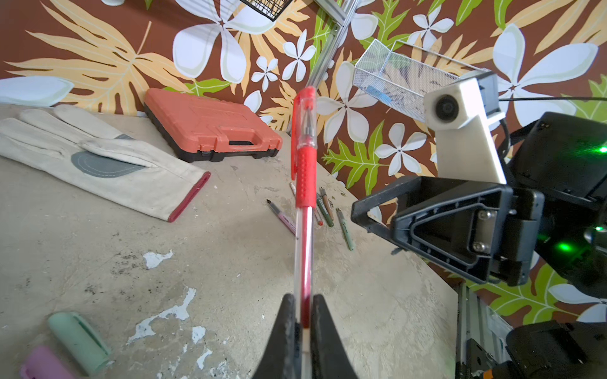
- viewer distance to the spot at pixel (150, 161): 34.1 centimetres
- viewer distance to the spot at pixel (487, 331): 47.6 centimetres
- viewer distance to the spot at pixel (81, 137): 31.5 centimetres
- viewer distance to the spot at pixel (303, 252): 9.7 centimetres
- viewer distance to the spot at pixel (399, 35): 60.8 centimetres
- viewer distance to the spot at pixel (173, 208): 30.4 centimetres
